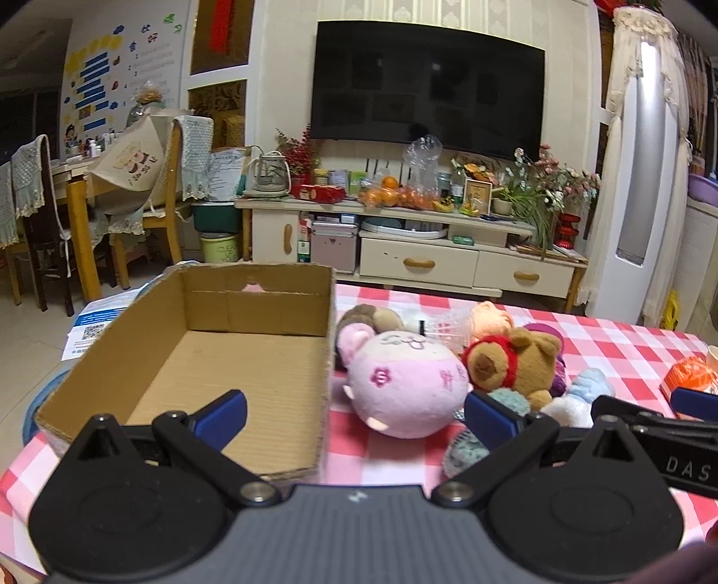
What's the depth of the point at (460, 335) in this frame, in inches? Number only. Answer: 13.5
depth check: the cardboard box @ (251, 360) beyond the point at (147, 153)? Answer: nope
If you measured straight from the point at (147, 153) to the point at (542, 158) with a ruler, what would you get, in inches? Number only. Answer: 74.4
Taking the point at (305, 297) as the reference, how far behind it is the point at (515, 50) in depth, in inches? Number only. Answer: 28.5
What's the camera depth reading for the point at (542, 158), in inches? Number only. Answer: 54.5
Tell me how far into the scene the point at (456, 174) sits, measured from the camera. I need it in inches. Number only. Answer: 58.9
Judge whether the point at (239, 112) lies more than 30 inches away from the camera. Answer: yep
